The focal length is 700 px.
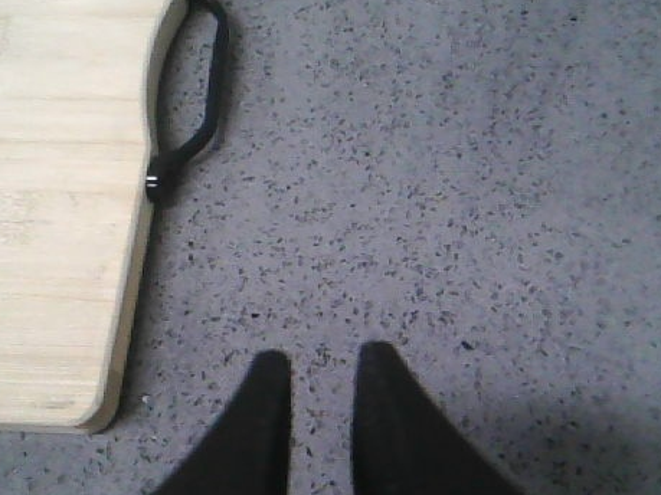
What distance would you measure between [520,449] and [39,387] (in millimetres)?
149

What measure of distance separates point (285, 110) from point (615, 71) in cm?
13.4

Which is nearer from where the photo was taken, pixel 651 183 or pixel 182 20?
pixel 651 183

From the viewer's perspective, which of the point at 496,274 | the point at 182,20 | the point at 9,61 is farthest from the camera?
the point at 182,20

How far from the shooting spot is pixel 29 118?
261 millimetres

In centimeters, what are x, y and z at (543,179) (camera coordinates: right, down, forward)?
(8.0, -2.6, 26.4)

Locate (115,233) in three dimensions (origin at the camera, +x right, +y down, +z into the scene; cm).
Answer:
(-7.3, -0.5, 24.0)

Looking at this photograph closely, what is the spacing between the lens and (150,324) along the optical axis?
0.805 ft

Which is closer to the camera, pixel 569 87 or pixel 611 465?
pixel 611 465

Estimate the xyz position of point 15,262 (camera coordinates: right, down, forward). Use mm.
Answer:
(-105, 5, 237)

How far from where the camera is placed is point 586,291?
0.807 ft

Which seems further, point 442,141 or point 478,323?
point 442,141

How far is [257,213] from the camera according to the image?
26.2 centimetres

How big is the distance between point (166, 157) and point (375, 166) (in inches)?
3.08

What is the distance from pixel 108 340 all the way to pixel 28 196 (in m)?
0.06

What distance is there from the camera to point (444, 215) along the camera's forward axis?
0.851 ft

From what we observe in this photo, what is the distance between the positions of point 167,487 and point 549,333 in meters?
0.19

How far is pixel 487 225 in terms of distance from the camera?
0.26 m

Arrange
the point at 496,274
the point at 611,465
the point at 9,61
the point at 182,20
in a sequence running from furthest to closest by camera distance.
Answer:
the point at 182,20, the point at 9,61, the point at 496,274, the point at 611,465

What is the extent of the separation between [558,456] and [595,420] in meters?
0.02

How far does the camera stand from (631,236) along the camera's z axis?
9.99 inches

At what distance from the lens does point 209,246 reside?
25.7cm

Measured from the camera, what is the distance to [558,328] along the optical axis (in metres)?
0.24
